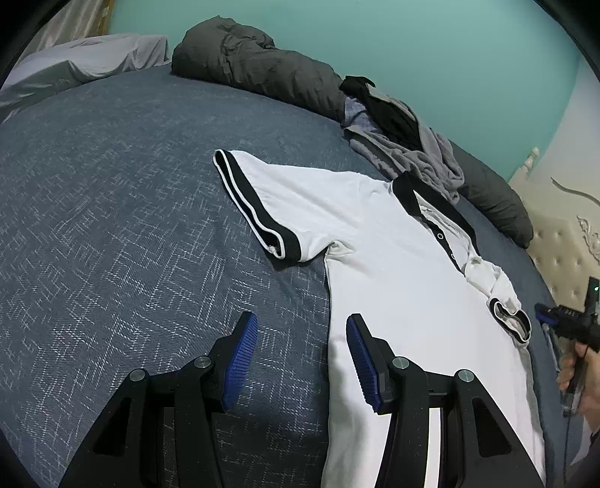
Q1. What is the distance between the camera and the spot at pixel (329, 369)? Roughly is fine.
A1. approx. 6 inches

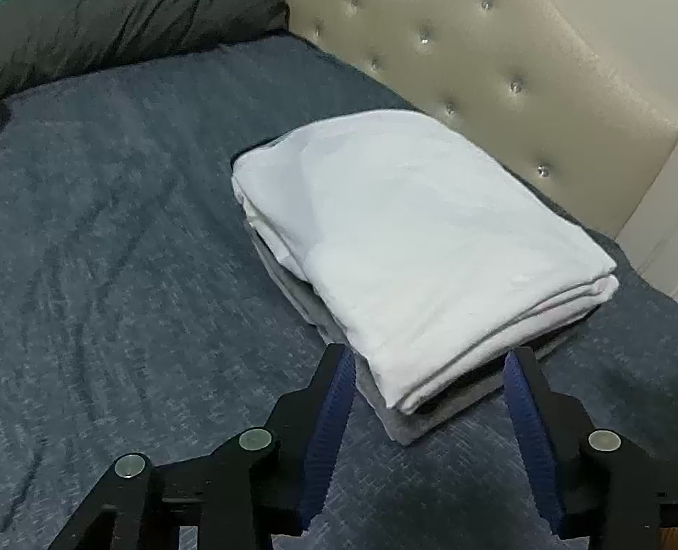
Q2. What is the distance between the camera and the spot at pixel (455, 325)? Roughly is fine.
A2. approx. 11 inches

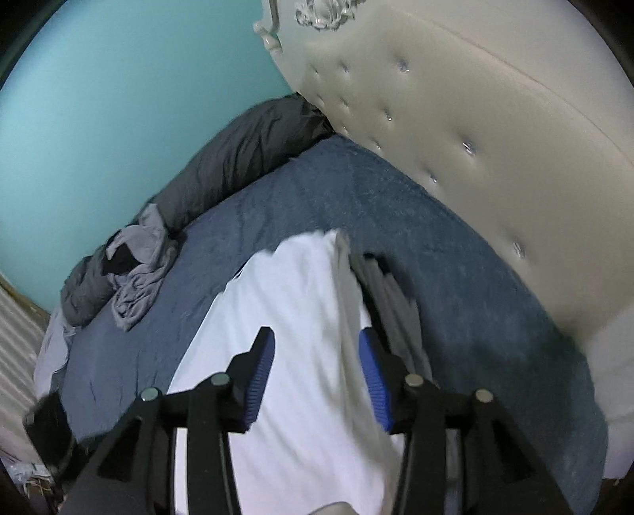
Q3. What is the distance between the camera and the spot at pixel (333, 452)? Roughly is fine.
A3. approx. 5 inches

